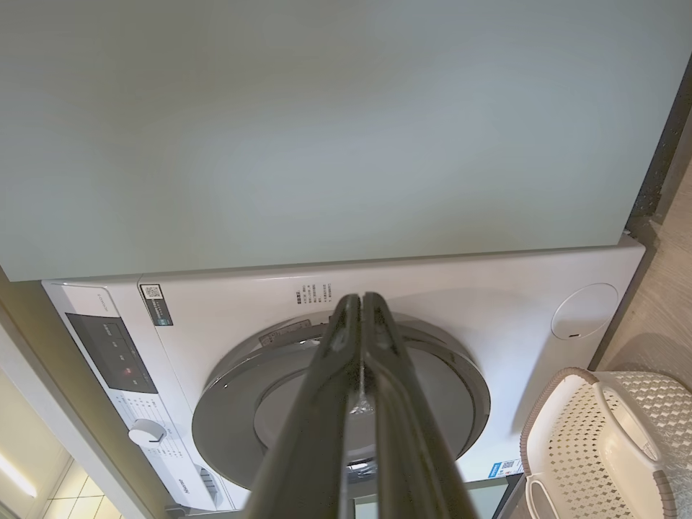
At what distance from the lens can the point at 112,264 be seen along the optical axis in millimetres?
409

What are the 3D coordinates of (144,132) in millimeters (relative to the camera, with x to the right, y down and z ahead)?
(-191, -121, 340)

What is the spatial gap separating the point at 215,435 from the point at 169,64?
51.6 cm

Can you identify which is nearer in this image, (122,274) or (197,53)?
(197,53)

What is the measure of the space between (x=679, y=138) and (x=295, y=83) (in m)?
0.49

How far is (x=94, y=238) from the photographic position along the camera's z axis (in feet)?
1.28

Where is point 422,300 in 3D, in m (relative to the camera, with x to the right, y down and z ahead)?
(0.102, 0.056, 0.473)

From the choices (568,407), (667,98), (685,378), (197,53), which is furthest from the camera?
(568,407)

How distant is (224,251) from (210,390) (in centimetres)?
20.2

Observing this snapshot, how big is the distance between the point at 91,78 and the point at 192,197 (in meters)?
0.13

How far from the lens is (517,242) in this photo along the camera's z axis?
43.9 cm

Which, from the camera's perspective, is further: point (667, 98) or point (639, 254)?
point (639, 254)

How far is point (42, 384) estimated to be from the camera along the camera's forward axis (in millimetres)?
469

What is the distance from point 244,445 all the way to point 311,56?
0.59 m

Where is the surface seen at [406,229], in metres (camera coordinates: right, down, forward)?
(0.072, -0.036, 0.418)

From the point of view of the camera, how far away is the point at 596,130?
372mm

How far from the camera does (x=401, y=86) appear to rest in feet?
1.11

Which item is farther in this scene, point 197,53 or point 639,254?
point 639,254

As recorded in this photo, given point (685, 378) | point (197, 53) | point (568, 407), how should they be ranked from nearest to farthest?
point (197, 53), point (685, 378), point (568, 407)

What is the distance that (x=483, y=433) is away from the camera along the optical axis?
0.66 m

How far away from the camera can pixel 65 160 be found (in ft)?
1.13

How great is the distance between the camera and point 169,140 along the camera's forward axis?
34.6cm

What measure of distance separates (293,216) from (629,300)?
530 mm
